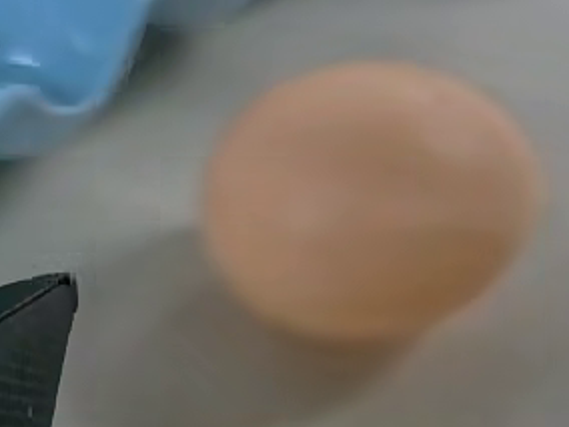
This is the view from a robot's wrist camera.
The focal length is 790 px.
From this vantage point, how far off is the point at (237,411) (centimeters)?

11.7 centimeters

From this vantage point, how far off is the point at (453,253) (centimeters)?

10.8 centimeters

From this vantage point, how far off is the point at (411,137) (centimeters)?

10.5 centimeters

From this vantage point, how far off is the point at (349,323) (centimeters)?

11.2 centimeters

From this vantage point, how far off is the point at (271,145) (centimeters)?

10.9 centimeters

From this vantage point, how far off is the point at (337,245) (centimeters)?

10.6 centimeters

